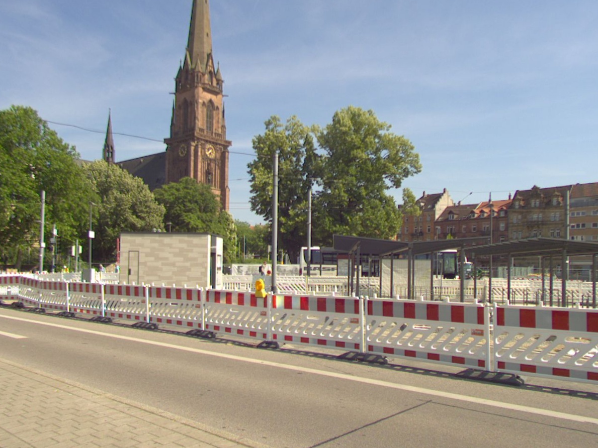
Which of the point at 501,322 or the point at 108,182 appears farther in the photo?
the point at 108,182

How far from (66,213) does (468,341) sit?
62.1 meters

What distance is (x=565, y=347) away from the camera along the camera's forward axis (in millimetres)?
11381

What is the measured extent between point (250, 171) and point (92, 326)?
52.0 m

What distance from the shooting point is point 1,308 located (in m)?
18.8

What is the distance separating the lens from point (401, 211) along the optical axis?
6155cm

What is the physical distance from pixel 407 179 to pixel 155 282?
147ft

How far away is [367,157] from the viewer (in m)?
60.7

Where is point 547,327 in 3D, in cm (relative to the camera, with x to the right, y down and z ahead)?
(333, 135, 682)

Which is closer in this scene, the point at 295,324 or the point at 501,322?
the point at 501,322

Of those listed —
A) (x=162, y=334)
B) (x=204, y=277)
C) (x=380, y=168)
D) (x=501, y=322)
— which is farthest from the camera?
(x=380, y=168)

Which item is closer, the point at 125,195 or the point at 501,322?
the point at 501,322

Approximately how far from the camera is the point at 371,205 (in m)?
59.1

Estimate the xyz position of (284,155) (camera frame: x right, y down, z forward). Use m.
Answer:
(-1.83, -8.21, 62.58)

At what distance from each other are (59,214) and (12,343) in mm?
56562

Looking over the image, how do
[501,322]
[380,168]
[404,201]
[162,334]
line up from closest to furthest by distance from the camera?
[501,322] < [162,334] < [380,168] < [404,201]

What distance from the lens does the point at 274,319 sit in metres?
17.2

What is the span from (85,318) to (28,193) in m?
49.9

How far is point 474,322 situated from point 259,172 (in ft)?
174

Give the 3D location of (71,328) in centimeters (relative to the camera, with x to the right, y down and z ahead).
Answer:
(-565, 253, 1211)

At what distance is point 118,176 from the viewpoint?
7040 centimetres

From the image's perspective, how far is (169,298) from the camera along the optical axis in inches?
477

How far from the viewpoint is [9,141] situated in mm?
58018
